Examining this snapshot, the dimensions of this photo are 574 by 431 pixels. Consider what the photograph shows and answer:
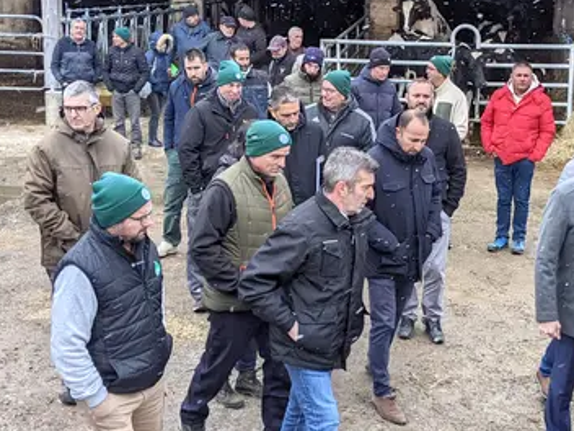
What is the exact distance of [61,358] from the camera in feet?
10.9

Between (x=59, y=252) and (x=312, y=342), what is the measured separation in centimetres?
187

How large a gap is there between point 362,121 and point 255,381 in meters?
1.71

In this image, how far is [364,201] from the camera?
3.77 metres

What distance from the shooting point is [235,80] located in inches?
234

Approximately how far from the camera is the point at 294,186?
5.58 m

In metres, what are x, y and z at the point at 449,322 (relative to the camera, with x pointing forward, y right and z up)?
(6.19, 1.05, -0.70)

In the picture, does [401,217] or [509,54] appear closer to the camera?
[401,217]

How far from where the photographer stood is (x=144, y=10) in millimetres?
13197

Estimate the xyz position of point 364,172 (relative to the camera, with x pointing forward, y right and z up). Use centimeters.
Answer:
(369, 30, 17)

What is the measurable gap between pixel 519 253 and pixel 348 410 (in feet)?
9.71

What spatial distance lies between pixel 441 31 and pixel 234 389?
896cm

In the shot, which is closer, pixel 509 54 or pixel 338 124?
pixel 338 124

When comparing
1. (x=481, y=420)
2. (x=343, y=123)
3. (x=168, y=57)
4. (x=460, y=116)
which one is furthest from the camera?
(x=168, y=57)

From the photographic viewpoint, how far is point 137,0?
53.5 ft

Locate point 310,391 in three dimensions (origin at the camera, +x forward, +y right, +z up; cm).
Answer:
(377, 10, -68)

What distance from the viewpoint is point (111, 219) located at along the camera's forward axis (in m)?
3.34

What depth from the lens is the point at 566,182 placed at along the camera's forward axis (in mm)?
4396

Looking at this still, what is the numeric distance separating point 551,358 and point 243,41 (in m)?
6.48

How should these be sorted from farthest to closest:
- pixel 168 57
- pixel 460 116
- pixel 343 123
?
1. pixel 168 57
2. pixel 460 116
3. pixel 343 123

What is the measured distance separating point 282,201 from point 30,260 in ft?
11.6

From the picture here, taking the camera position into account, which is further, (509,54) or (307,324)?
(509,54)

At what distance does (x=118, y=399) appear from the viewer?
3483 mm
